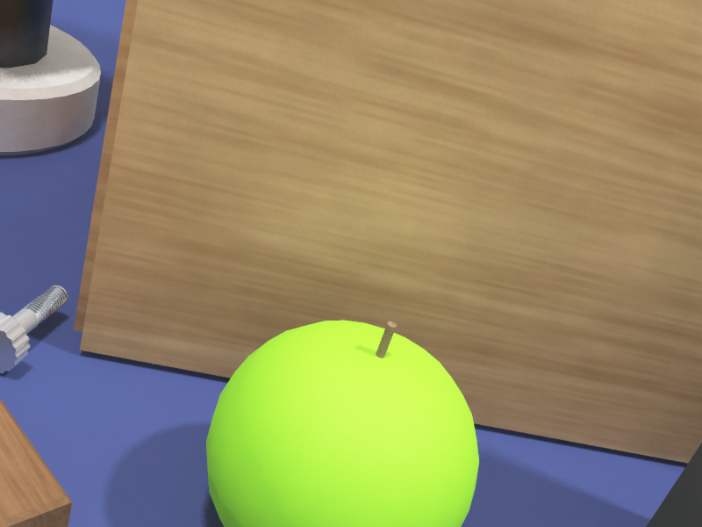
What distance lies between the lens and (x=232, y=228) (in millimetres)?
267

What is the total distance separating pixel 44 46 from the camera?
1.391ft

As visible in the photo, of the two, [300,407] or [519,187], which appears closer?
[300,407]

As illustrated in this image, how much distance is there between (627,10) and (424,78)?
63mm

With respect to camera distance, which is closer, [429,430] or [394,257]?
[429,430]

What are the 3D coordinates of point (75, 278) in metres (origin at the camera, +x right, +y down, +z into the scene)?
(-0.111, 0.006, 0.327)

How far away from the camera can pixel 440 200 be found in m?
0.267

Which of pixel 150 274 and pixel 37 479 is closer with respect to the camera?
pixel 37 479

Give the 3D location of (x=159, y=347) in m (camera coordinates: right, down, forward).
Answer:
(-0.068, 0.030, 0.288)

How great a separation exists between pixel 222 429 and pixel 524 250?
12.5cm

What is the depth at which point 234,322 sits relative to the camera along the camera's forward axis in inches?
11.23

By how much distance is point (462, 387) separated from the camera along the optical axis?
1.010 feet

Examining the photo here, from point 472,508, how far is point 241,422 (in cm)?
11.1

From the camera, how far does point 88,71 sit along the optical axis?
0.429 meters

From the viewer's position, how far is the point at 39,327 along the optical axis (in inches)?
11.61

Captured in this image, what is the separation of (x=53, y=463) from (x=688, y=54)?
229 millimetres

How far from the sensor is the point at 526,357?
303 mm
